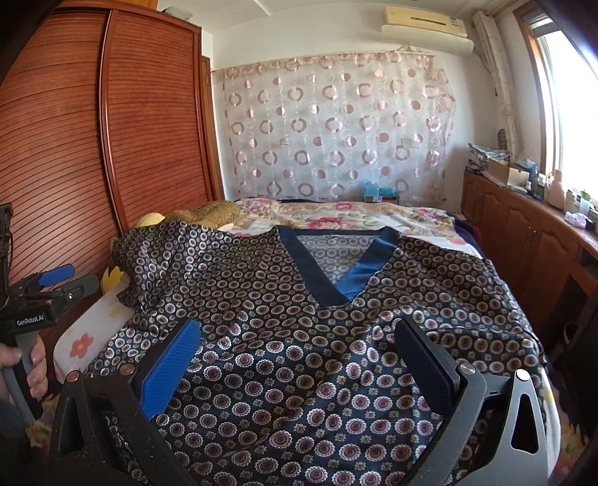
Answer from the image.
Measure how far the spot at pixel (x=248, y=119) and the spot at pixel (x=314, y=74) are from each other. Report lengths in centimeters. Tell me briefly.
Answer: I get 73.9 cm.
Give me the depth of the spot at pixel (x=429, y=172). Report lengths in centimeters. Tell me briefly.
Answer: About 173.3 cm from the camera.
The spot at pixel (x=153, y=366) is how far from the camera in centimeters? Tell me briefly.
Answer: About 6.5 cm from the camera.
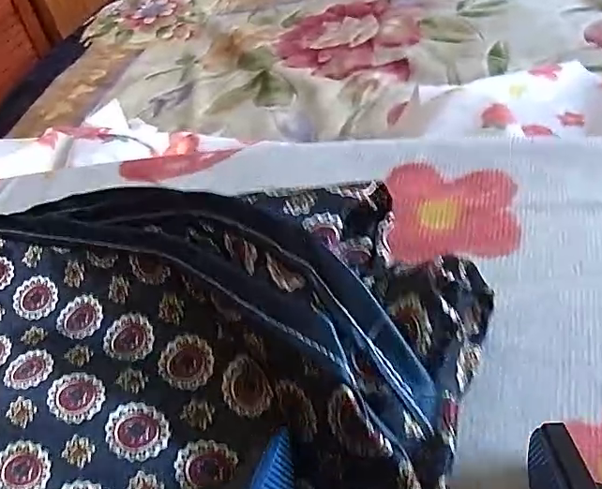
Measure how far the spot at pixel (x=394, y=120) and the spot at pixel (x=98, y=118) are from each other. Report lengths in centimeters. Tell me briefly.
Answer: I get 38.9 cm.
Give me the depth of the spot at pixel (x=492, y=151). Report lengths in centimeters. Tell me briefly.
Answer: About 19.8 cm from the camera.
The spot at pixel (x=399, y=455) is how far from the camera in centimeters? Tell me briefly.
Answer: About 11.6 cm from the camera.
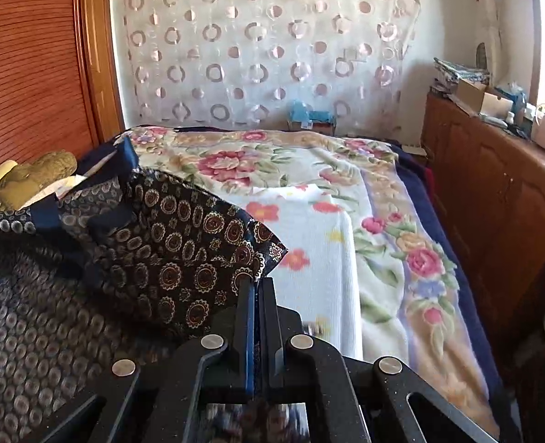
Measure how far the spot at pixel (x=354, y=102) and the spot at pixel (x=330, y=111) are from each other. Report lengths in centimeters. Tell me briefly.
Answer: I get 18.4 cm.
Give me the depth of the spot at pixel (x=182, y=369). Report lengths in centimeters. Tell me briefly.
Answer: About 6.5 cm from the camera.
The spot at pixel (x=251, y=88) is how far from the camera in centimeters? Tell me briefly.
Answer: About 191.0 cm from the camera.
